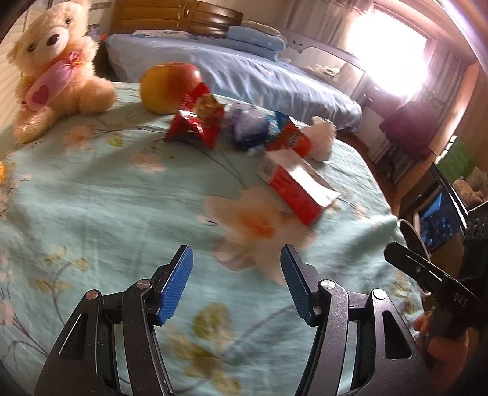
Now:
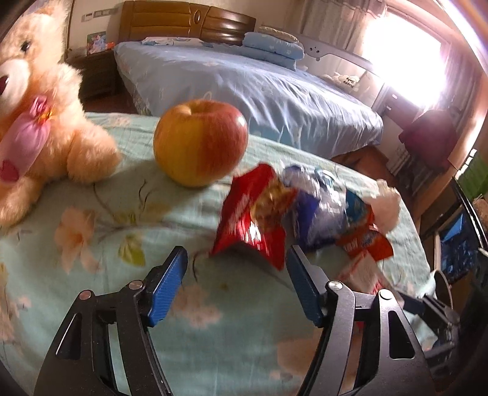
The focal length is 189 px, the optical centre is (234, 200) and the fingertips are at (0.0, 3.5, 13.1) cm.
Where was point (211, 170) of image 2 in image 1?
[173, 96]
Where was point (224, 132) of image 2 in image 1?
[181, 73]
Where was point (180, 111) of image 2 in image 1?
[157, 66]
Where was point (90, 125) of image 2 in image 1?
[98, 78]
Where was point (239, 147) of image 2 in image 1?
[191, 83]
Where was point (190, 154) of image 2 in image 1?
[160, 86]
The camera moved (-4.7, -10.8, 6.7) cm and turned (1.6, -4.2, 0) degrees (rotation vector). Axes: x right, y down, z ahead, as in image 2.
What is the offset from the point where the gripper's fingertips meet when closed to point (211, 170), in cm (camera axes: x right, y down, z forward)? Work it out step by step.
In image 1: (173, 96)
Lens distortion: too large to triangulate
Depth by eye: about 16.1 cm
Right of the camera = (x - centre x) * depth / focal length = (211 - 234) * 16.1 / 189 = -2.0 cm
Down from the camera = (y - centre y) * depth / focal length = (170 - 200) * 16.1 / 189 = -2.6 cm
Offset = (right, down, depth) - fingertips = (-2.0, -2.6, 16.1) - (0.0, 3.5, 13.1) = (-2.0, -6.1, 3.0) cm
Between the fingers? no
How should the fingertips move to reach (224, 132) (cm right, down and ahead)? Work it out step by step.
In image 1: (181, 73)
Lens distortion: too large to triangulate
Depth by eye: about 14.7 cm
Right of the camera: about -0.8 cm
Down from the camera: about -5.6 cm
Offset = (right, down, depth) - fingertips = (-0.8, -5.6, 14.7) - (0.0, 3.5, 13.1) = (-0.8, -9.1, 1.6) cm
Between the fingers? no
